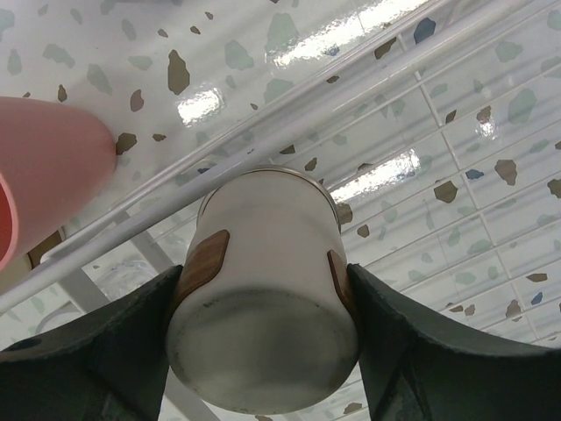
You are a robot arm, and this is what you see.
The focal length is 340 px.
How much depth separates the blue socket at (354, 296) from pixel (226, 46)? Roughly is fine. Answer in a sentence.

No blue socket in view, so I can't say.

Can you see the coral-red cup?

Yep.

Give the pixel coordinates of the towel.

I'd need a view that shows the towel, and this one doesn't.

